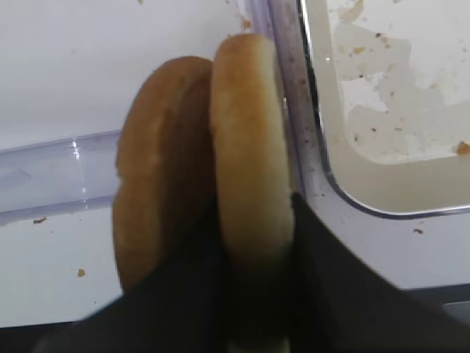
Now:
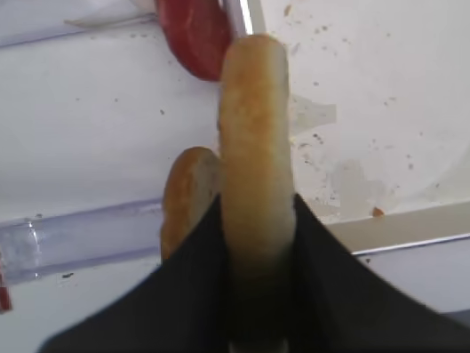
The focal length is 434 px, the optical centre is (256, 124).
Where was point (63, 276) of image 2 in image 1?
[34, 222]
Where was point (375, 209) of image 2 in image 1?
[462, 144]
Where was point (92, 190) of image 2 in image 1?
[53, 116]
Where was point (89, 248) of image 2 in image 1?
[60, 190]
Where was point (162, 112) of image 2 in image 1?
[140, 1]
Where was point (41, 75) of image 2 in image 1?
out of view
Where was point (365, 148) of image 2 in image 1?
[458, 53]
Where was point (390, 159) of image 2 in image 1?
out of view
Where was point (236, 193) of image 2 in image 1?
moved
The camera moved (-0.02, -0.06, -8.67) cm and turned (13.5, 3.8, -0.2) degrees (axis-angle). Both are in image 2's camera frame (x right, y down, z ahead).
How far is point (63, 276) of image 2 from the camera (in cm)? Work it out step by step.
In image 1: (34, 222)
Lens distortion: small
Corrected for the turn = (34, 222) rotated by (-13.5, -3.8, 0.2) degrees = (-27, 343)
Shift in x = -27 - 63 = -90 px
Pixels from centre = -27 - 256 = -283 px
Depth = (focal length * move right - pixels from centre * move ahead) / shift = (434 * (-0.02) - (-283) * (-8.67)) / (-90) = (-8.68 - 2453.61) / (-90) = -2462.29 / (-90) = 27.4 cm
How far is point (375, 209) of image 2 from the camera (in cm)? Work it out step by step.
In image 1: (462, 144)
Lens distortion: small
Corrected for the turn = (462, 144) rotated by (-13.5, -3.8, 0.2) degrees = (435, 248)
Shift in x = 435 - 375 = 60 px
Pixels from centre = 435 - 256 = 179 px
Depth = (focal length * move right - pixels from centre * move ahead) / shift = (434 * (-0.02) - 179 * (-8.67)) / 60 = (-8.68 - (-1551.93)) / 60 = 1543.25 / 60 = 25.7 cm
